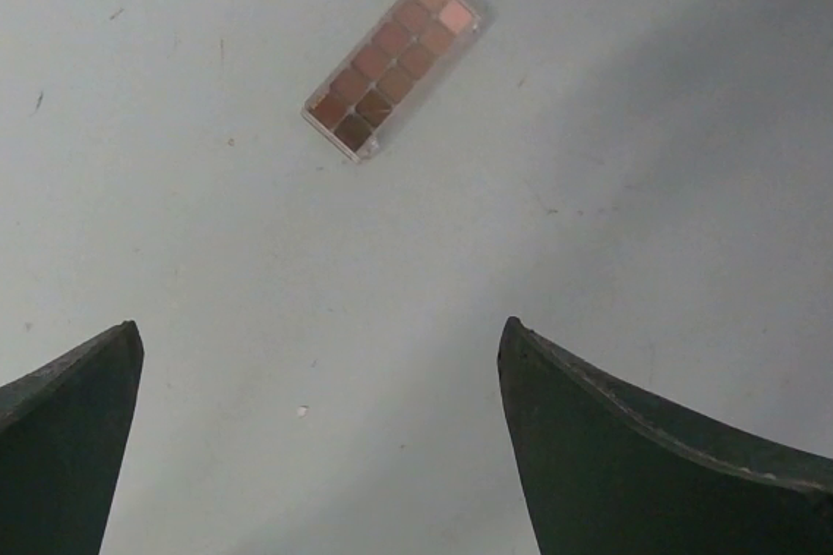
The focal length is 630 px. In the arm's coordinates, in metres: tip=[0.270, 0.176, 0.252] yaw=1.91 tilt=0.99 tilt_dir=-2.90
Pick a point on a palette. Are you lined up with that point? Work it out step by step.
Palette: pixel (359, 104)
Going straight down, the gripper lands at: (265, 330)
Gap right in the picture ≈ 0.057 m
Gap up in the picture ≈ 0.141 m
Picture right, in the arm's axes = (cos(yaw), sin(yaw)) = (cos(1.91), sin(1.91)) = (-0.333, 0.943)
Picture up, in the arm's axes = (-sin(yaw), cos(yaw)) = (-0.943, -0.333)
Move = gap right · picture right + gap up · picture up = 0.057 · (-0.333, 0.943) + 0.141 · (-0.943, -0.333) = (-0.152, 0.007) m
New position = tip + move = (0.270, 0.176) + (-0.152, 0.007) = (0.118, 0.183) m
Length of the move = √((-0.152)² + 0.007²) = 0.152 m
Lined up (within 0.02 m)? 0.152 ≥ 0.02, so no
